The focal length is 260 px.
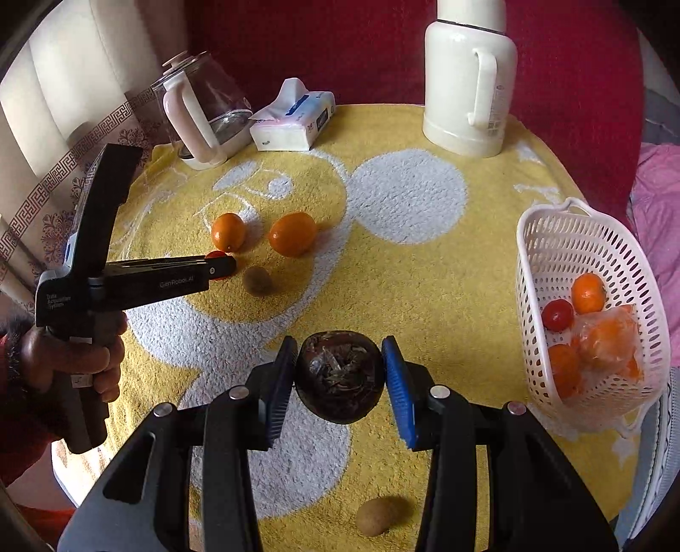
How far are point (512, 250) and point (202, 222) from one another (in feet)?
1.148

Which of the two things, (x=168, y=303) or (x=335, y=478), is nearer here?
(x=335, y=478)

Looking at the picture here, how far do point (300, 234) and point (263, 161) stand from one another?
0.622 feet

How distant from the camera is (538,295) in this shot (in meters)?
0.181

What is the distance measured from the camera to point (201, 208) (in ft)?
1.000

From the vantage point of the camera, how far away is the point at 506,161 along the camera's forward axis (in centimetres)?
27.8

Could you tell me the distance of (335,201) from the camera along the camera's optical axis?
0.878 feet

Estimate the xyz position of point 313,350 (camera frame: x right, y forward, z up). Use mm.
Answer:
(-10, 106, -30)

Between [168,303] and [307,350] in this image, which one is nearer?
[307,350]

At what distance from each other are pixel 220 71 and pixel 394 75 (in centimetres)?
54.8

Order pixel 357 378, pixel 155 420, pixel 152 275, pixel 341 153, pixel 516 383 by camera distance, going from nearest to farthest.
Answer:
pixel 155 420
pixel 357 378
pixel 152 275
pixel 516 383
pixel 341 153

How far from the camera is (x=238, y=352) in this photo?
202mm

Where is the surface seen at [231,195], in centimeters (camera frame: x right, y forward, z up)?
(-13.4, 30.2, 10.5)

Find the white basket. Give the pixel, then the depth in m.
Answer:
(553, 238), 0.161 m

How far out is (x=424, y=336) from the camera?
186mm

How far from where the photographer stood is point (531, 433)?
5.0 cm

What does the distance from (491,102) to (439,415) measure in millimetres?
298

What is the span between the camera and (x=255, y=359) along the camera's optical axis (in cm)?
19.7

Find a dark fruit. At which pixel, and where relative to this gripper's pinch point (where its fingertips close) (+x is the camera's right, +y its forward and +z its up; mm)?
[340, 378], offset (0, -32, -3)
